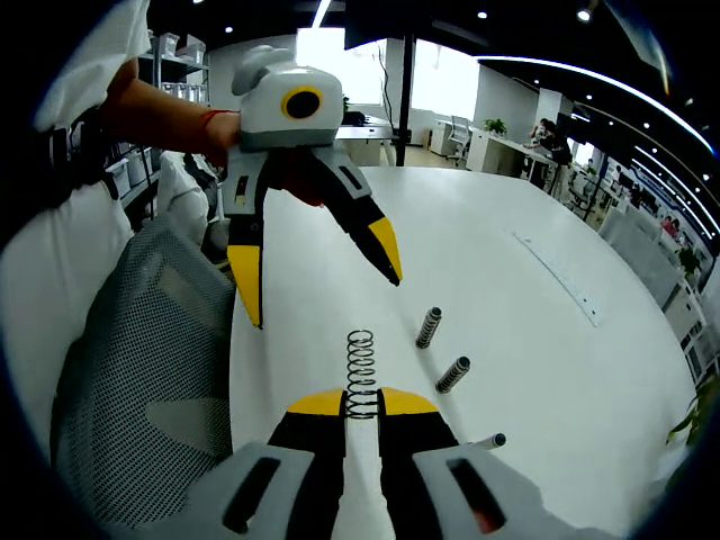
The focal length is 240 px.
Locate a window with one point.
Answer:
[444, 79]

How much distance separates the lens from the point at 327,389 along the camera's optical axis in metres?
0.218

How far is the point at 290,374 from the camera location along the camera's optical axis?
8.94 inches

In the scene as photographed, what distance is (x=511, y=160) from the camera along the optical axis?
3052 millimetres

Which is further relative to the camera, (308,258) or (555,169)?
(555,169)

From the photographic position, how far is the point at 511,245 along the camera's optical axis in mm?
434

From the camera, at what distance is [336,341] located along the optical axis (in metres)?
0.262

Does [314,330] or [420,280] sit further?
[420,280]

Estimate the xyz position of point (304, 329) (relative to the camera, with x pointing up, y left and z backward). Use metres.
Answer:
(-0.058, 0.070, -0.271)

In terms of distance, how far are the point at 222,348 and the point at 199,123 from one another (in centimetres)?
26.1

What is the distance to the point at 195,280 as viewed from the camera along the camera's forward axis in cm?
24.7

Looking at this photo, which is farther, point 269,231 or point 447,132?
point 447,132

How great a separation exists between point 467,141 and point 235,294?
4353 mm

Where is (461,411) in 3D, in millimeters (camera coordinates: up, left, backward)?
(-135, -101, -203)

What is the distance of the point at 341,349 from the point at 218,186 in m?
1.288

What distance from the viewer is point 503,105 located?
370.1 cm

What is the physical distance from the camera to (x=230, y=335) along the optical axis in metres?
0.275

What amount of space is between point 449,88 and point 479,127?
1.179 metres
